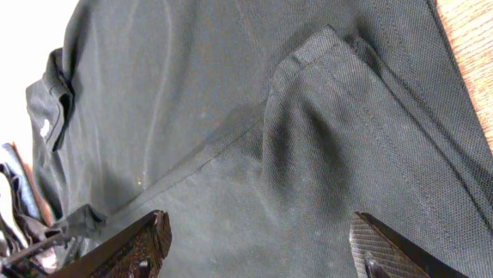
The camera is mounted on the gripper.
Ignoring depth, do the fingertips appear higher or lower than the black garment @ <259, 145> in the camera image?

lower

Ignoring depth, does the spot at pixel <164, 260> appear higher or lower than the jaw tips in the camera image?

lower

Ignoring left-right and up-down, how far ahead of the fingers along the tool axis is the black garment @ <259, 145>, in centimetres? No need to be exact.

10

